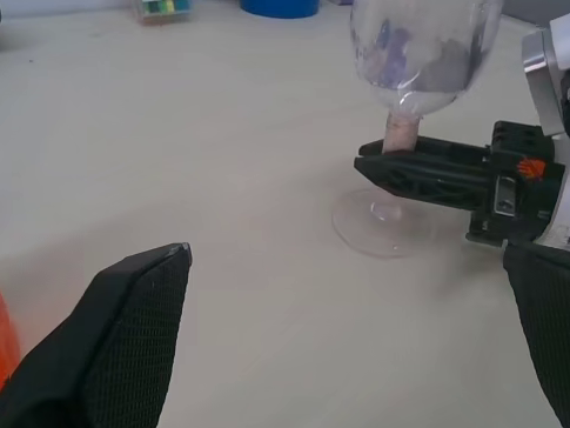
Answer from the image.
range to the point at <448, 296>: 25.2 cm
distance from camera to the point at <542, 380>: 8.5 cm
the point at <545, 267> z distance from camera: 8.3 cm
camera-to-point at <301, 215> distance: 30.6 cm
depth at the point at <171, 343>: 9.1 cm
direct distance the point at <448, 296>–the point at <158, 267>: 20.4 cm
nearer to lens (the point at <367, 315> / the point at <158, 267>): the point at <158, 267>
